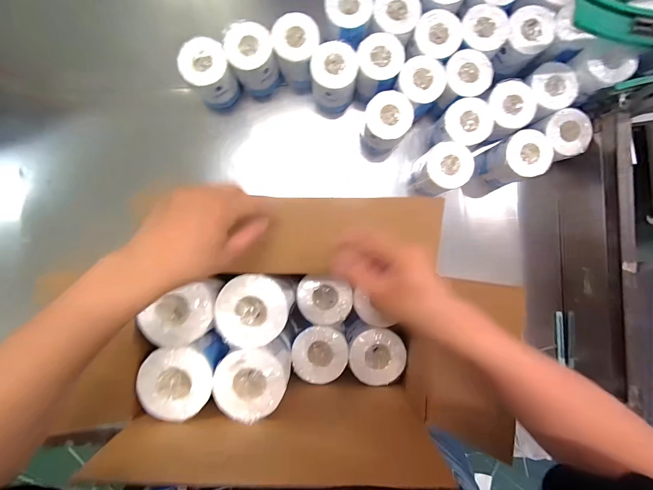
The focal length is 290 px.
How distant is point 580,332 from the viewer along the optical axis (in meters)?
0.699

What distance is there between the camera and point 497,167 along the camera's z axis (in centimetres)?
66.6

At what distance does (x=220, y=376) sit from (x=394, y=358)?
28.2 cm

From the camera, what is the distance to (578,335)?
70.6cm

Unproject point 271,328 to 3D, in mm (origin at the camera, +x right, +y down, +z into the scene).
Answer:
(-74, 112, 396)

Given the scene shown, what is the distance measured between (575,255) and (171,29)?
53.91 inches

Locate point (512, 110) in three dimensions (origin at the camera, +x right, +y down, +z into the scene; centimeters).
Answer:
(38.5, -27.8, 61.1)

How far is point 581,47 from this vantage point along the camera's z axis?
2.009 ft

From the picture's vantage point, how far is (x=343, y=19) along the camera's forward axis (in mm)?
611

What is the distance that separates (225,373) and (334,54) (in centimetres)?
62.1

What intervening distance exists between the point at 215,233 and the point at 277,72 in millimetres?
586

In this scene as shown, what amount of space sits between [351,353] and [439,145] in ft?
1.476

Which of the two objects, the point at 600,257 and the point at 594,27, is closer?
the point at 594,27

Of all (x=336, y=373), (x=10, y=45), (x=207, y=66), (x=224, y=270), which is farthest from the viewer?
(x=10, y=45)

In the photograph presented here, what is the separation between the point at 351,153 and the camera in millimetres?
831

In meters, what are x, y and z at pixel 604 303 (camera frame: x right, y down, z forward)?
(0.587, 0.124, 0.624)

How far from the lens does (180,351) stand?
1.284 feet

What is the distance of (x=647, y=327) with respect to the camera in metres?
0.864

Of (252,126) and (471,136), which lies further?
(252,126)

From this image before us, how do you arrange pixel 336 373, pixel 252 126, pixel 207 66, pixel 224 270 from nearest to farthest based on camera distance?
pixel 224 270, pixel 336 373, pixel 207 66, pixel 252 126

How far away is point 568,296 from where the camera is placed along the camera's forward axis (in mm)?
725

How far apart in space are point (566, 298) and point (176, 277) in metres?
0.879

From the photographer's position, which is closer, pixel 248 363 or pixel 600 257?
pixel 248 363
